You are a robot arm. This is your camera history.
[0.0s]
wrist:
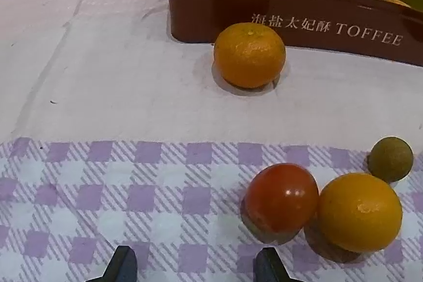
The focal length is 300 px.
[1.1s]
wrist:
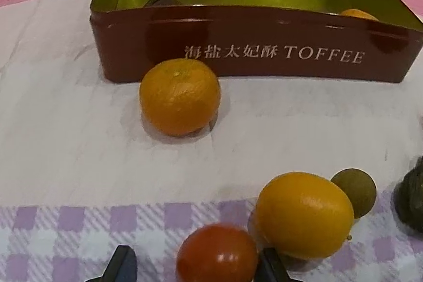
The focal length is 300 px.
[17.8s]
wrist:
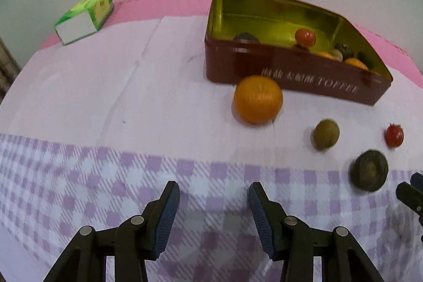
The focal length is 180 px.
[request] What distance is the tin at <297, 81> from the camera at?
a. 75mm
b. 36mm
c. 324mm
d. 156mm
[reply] d
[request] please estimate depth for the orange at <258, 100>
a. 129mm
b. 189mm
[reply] a
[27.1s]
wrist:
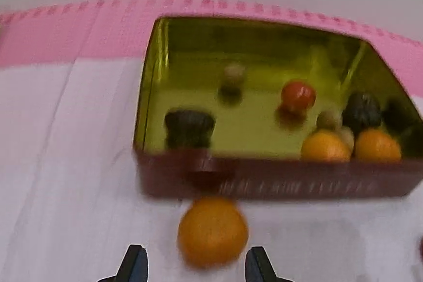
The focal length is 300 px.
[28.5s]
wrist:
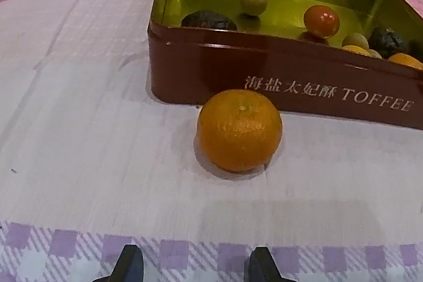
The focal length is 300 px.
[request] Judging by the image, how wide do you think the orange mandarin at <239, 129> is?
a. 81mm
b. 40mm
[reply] b
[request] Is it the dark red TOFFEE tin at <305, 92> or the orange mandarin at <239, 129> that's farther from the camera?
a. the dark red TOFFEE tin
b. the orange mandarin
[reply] a
